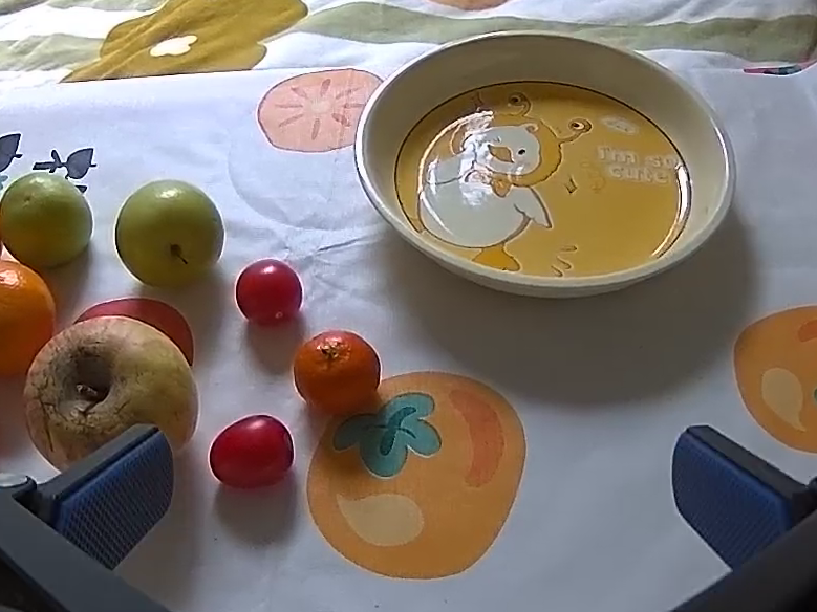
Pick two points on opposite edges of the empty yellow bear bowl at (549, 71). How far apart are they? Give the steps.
Actual size ≈ 19.5 cm
Opposite edges: (355, 160), (735, 171)
Apparent size = √((735 - 355)² + (171 - 160)²) = 380 px
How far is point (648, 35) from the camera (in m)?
0.813
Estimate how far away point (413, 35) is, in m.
0.820
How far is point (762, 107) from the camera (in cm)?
46.0
